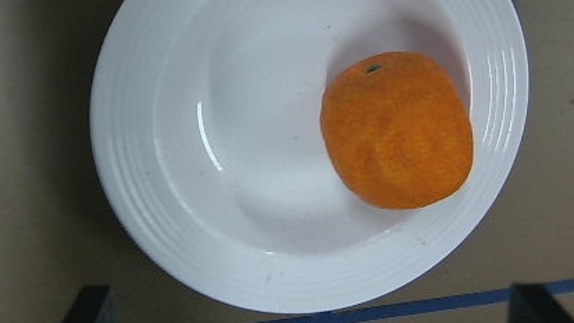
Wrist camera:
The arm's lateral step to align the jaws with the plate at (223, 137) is 1.2 in left.
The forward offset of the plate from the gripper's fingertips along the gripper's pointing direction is 7.8 in.
